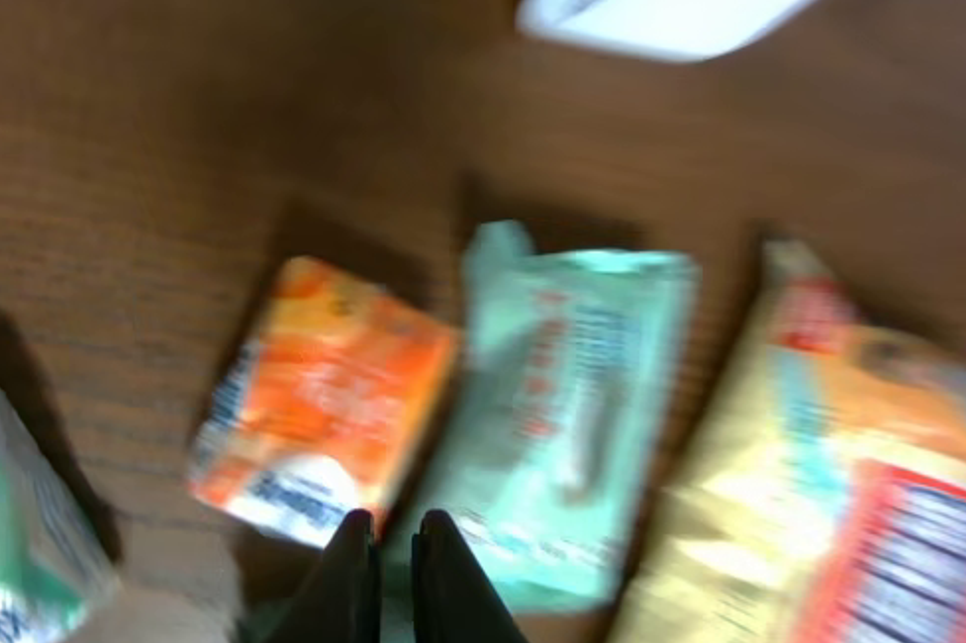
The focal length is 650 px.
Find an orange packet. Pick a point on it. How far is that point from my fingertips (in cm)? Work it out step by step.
Where the fingertips would meet: pixel (385, 549), depth ≈ 9.5 cm
Orange packet: pixel (309, 436), depth ≈ 17.2 cm
Forward = object depth - fingertip depth = 17.2 - 9.5 = 7.7 cm
Right of the fingertips ≈ -2.1 cm
Down from the fingertips ≈ -0.3 cm
Straight-line distance = √(forward² + right² + down²) = √(7.7² + (-2.1)² + (-0.3)²) = 8.0 cm
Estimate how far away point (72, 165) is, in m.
0.186
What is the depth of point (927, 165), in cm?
28.2
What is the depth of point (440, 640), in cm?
6.1
